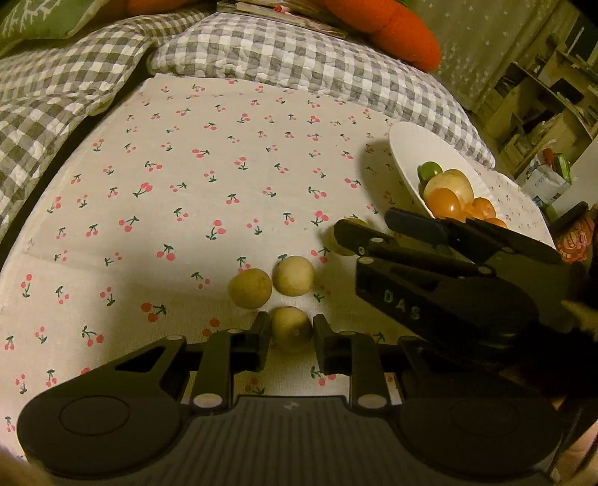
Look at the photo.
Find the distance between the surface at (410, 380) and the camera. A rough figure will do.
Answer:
Seen from the camera, the surface at (410, 380) lies at a depth of 0.07 metres.
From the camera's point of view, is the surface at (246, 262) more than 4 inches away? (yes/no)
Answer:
yes
